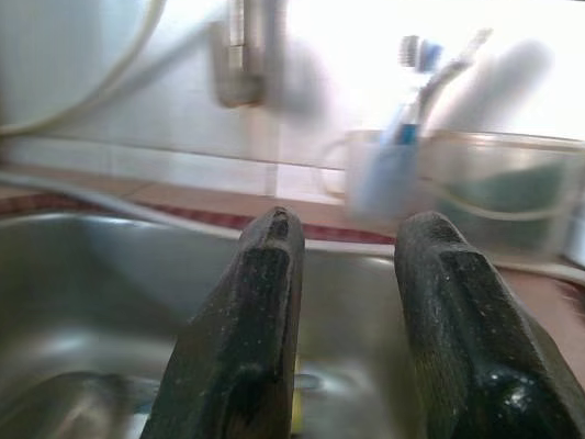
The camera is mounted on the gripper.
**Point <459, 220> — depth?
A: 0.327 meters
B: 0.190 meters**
A

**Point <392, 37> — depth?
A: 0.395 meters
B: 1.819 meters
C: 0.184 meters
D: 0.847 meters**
A

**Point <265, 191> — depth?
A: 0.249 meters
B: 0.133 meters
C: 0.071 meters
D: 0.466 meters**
D

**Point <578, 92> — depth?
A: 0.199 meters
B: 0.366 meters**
B

